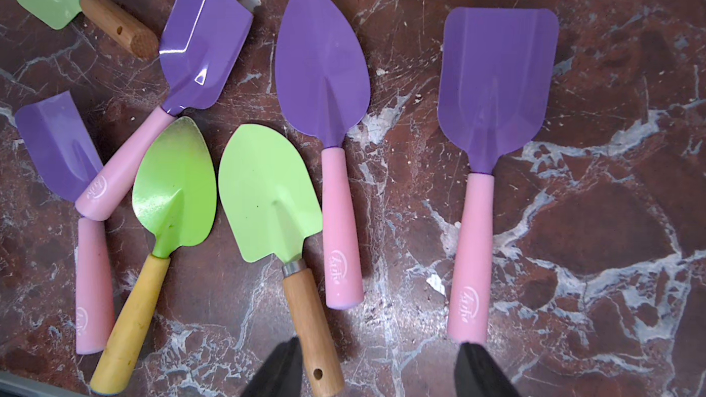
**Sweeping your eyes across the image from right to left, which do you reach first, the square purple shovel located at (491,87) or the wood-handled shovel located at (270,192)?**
the square purple shovel

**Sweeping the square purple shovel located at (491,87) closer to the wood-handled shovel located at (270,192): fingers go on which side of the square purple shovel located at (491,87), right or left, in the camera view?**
right

